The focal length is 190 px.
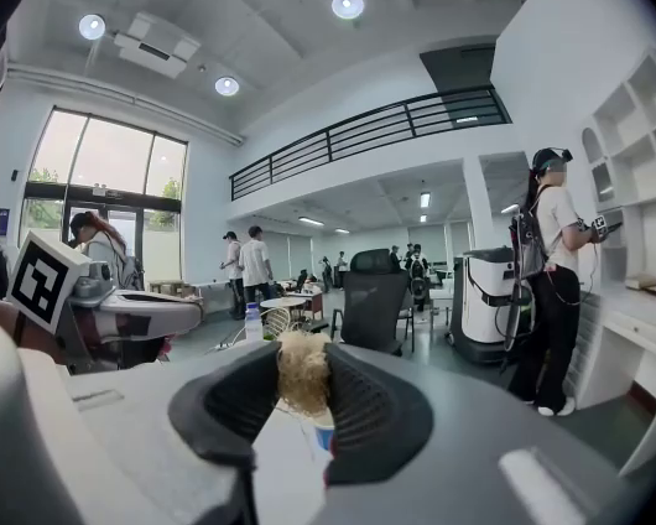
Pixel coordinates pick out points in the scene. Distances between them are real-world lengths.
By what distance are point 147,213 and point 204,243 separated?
1554mm

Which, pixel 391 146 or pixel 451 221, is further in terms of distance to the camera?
pixel 451 221

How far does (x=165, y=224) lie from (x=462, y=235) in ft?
27.54

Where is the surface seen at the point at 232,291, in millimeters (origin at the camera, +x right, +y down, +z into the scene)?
(-2392, 760, 4292)

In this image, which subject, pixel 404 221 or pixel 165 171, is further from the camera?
pixel 404 221

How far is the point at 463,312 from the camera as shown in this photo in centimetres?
172.0

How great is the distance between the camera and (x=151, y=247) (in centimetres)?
309.8

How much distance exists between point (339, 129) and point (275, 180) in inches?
70.12

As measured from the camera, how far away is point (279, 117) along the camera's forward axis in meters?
3.79

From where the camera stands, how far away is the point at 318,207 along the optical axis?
4959mm

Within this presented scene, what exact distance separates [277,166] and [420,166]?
289.7 centimetres

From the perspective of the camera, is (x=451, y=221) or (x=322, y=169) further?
(x=451, y=221)

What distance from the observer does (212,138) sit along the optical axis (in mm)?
4083

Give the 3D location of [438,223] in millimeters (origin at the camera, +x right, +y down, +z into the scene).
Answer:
(3633, -1222, 5653)

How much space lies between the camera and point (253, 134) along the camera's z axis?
4.24 m

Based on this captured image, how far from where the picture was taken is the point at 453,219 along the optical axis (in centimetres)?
545.3

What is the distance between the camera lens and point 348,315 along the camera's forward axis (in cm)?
142.6
